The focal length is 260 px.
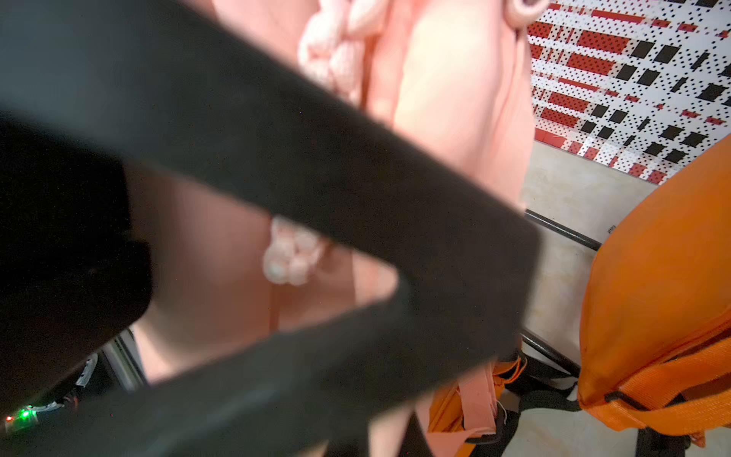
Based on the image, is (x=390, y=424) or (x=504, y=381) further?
(x=504, y=381)

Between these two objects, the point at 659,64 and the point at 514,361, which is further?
the point at 659,64

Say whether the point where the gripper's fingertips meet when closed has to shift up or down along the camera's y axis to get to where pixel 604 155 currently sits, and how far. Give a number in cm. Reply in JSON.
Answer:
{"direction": "up", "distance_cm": 18.2}

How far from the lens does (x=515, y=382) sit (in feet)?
0.96

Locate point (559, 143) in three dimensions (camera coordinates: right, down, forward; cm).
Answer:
(42.0, -16.7, 56.1)

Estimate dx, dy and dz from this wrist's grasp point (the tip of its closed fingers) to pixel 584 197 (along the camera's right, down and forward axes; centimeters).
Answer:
(38.6, -9.5, 36.1)

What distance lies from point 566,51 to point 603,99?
0.11m

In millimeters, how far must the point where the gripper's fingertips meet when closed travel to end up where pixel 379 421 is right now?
76

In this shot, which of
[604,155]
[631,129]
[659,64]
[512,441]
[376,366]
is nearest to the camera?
[376,366]

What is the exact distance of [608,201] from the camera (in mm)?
449

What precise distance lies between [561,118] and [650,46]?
0.499ft

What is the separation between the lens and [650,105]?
0.44 metres

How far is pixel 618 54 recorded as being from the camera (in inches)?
16.60

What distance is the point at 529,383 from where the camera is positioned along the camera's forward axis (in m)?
0.29

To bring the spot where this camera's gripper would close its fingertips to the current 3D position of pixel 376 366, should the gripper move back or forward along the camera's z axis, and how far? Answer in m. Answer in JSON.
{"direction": "back", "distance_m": 0.071}

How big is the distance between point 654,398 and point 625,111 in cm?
48.9

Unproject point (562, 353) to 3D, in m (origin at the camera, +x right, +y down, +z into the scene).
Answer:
(0.243, 0.150, 0.319)

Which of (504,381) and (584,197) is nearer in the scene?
(504,381)

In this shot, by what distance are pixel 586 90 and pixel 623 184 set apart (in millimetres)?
176

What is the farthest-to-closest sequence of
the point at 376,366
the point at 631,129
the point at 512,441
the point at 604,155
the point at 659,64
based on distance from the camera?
the point at 604,155, the point at 631,129, the point at 659,64, the point at 512,441, the point at 376,366

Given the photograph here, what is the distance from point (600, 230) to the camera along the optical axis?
41.6 centimetres

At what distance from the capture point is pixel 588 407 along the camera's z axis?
0.709 ft

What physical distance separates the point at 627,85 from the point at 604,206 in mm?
197

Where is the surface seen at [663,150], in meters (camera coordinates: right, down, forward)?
(0.536, -0.126, 0.462)

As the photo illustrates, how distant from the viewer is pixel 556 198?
1.501 ft

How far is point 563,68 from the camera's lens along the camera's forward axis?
47.9 cm

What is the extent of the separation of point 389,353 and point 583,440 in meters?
0.39
